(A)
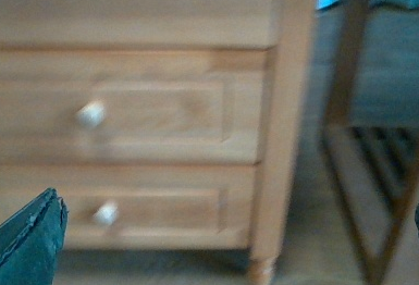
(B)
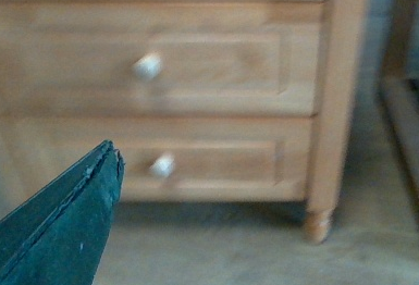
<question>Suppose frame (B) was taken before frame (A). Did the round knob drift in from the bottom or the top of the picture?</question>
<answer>The top.</answer>
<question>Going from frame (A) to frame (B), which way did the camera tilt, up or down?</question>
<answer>Down.</answer>
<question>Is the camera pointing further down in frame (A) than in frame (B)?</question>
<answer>No.</answer>
